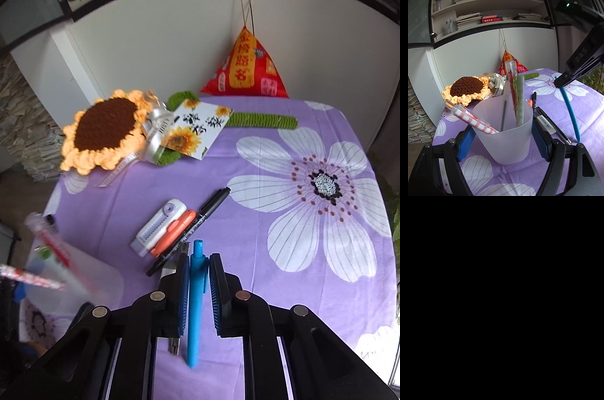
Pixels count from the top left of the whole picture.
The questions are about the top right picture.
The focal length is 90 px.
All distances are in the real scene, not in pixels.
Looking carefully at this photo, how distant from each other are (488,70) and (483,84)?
0.32m

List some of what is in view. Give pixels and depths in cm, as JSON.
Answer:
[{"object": "red pen", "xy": [511, 80], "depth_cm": 11.8}, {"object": "green pen", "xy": [520, 99], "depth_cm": 11.4}, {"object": "checked pen", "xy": [470, 117], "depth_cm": 7.8}]

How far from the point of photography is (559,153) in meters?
0.06

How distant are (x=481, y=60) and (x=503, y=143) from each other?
60.1cm

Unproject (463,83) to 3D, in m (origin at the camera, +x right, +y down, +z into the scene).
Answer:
(-0.145, -0.048, 0.289)

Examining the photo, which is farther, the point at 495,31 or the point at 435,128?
the point at 435,128

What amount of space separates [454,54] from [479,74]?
0.774 ft

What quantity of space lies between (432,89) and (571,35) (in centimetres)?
121.2

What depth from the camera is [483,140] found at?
0.315 feet

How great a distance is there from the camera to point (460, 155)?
6.1 cm

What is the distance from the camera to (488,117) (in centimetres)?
13.9

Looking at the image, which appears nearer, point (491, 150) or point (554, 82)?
point (491, 150)

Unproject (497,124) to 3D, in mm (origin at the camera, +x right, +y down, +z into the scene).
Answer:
(-14, 42, 145)

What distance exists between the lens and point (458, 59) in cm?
52.7

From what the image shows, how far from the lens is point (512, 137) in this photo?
0.09 m

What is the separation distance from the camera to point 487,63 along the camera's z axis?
0.61 metres

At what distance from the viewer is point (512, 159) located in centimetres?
11.6
